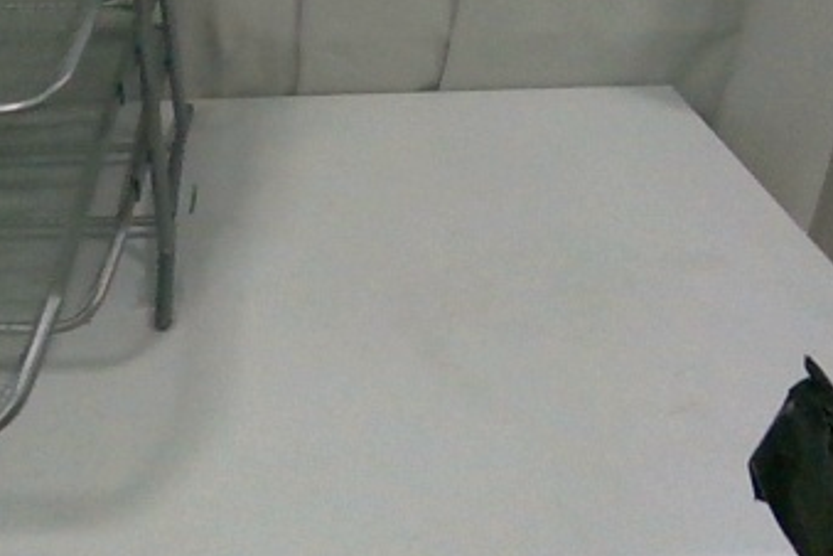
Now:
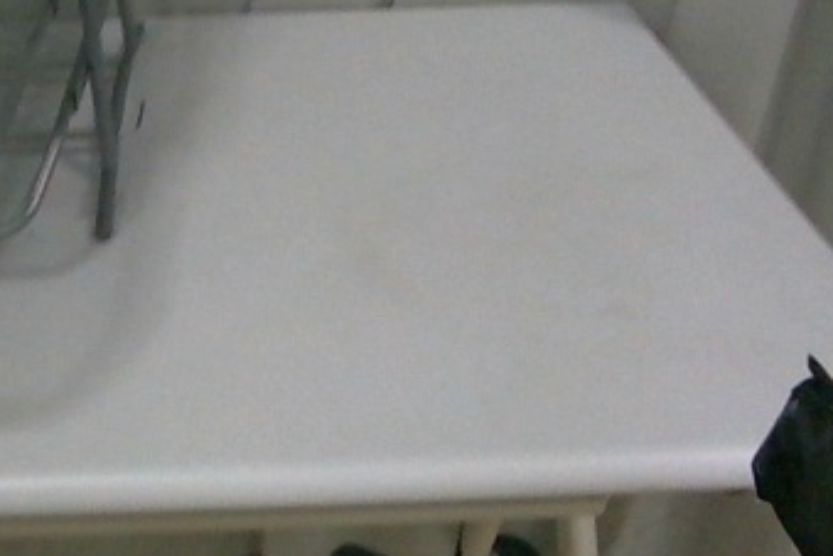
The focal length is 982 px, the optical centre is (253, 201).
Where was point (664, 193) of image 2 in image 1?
[726, 283]
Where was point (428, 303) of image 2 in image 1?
[495, 399]
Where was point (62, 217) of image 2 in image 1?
[121, 305]
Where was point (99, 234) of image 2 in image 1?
[158, 324]
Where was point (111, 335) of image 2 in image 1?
[175, 431]
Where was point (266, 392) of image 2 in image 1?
[335, 493]
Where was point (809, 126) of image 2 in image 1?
out of view
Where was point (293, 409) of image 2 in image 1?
[363, 511]
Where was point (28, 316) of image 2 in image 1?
[89, 409]
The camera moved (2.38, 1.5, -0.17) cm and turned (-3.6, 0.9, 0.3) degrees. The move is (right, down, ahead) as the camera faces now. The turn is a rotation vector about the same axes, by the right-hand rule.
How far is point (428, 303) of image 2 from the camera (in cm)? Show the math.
Same point in image 1: (495, 399)
Lens distortion: small
With the camera's turn undone = (495, 399) rotated by (3.6, -0.9, -0.3) degrees = (477, 334)
Disparity in x = 477 - 428 = 49 px
Pixels from centre = 477 - 253 = 224 px
Depth = (focal length * move right - pixels from centre * move ahead) / disparity = (982 * 2.38 - 224 * (-0.17)) / 49 = (2337.16 - (-38.08)) / 49 = 2375.24 / 49 = 48.5 cm
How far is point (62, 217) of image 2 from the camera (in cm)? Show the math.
Same point in image 1: (121, 305)
Lens distortion: small
With the camera's turn undone = (121, 305) rotated by (3.6, -0.9, -0.3) degrees = (106, 244)
Disparity in x = 106 - 62 = 44 px
Pixels from centre = 106 - 253 = -147 px
Depth = (focal length * move right - pixels from centre * move ahead) / disparity = (982 * 2.38 - (-147) * (-0.17)) / 44 = (2337.16 - 24.99) / 44 = 2312.17 / 44 = 52.5 cm
